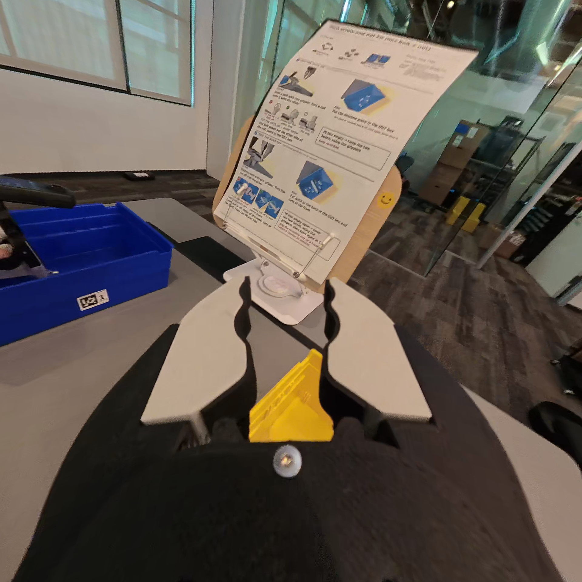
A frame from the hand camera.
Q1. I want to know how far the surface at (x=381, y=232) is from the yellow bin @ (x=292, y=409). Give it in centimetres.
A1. 343.6 centimetres

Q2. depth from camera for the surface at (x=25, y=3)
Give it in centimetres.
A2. 172.7 centimetres

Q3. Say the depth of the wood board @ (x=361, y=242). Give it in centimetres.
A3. 39.4 centimetres

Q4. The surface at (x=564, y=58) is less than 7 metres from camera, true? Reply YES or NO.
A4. YES

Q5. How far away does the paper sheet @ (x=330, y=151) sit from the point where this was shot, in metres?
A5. 0.404 metres

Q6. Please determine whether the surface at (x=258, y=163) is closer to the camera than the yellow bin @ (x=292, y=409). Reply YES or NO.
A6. NO

